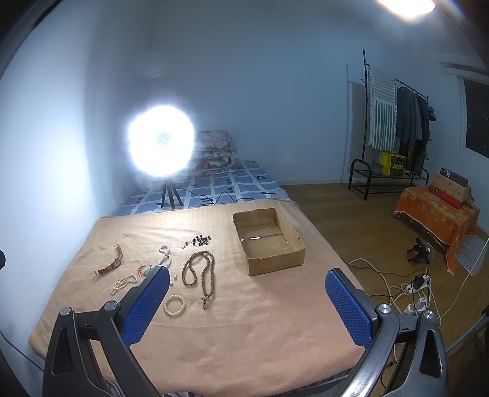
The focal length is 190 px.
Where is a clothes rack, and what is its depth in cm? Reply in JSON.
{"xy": [381, 188], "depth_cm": 203.0}
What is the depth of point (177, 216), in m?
0.795
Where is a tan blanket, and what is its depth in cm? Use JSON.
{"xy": [269, 334], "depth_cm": 33.1}
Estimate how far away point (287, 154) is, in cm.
196.0
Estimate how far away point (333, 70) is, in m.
1.533
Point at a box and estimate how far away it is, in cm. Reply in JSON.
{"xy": [272, 244], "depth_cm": 59.9}
